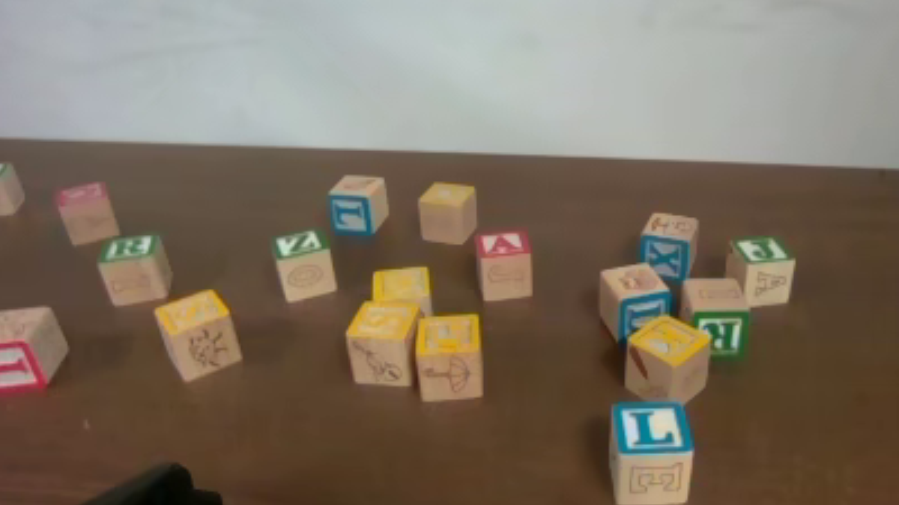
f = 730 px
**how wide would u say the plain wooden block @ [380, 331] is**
0.033 m.

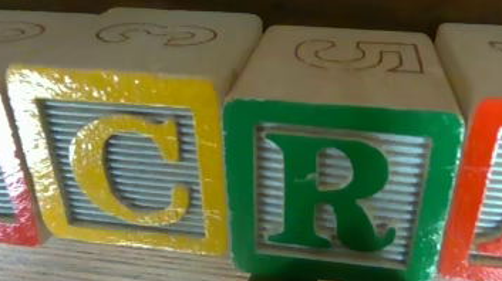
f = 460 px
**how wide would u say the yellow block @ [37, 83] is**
0.027 m.

